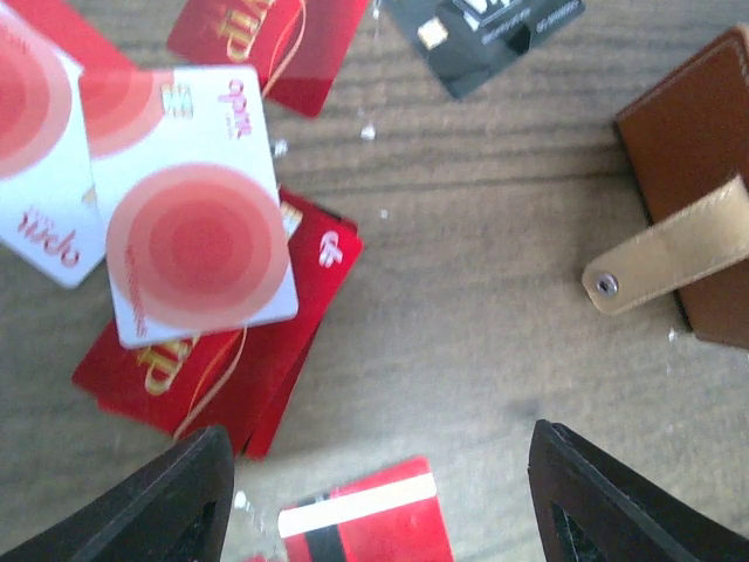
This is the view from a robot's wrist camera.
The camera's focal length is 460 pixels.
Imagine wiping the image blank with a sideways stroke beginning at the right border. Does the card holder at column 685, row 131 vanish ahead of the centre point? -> Yes
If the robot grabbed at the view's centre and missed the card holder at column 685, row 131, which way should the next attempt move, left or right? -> Right
